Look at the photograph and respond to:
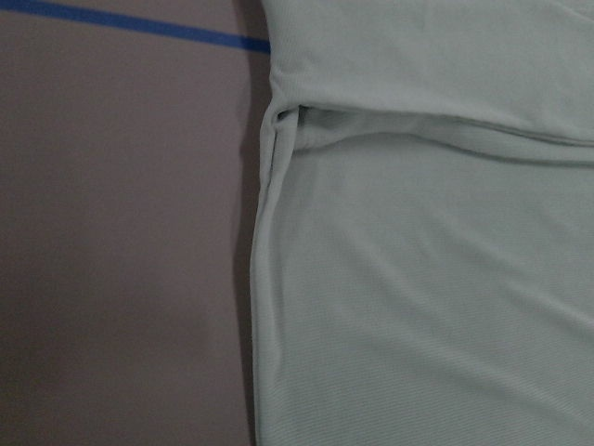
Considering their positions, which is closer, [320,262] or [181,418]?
[181,418]

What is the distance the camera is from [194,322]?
22.8 cm

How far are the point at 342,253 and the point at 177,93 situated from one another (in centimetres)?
13.5

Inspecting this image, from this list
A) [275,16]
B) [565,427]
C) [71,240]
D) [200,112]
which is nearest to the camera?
[71,240]

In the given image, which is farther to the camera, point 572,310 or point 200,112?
point 572,310

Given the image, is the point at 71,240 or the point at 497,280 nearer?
the point at 71,240

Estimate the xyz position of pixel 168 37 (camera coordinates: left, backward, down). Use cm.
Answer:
(7.6, -25.3, -11.0)

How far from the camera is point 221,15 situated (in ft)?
0.874

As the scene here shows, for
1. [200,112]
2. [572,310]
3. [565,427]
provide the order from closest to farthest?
[200,112], [565,427], [572,310]

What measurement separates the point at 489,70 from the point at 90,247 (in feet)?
1.019

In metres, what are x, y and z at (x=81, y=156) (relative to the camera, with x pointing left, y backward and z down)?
(0.112, -0.224, -0.036)

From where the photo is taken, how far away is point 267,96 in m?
0.267

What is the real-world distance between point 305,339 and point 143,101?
0.162m

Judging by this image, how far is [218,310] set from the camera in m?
0.233

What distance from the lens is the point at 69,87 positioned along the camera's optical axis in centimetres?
22.8

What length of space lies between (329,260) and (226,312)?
69 millimetres

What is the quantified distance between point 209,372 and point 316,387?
60 millimetres

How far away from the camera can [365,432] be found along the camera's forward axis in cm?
24.7

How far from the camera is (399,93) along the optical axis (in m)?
0.297

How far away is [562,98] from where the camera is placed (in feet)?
1.180

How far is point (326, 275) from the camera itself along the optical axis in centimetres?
25.8

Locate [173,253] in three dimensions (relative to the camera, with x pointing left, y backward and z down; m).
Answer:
(0.067, -0.231, 0.015)

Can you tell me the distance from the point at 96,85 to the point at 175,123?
0.146 ft
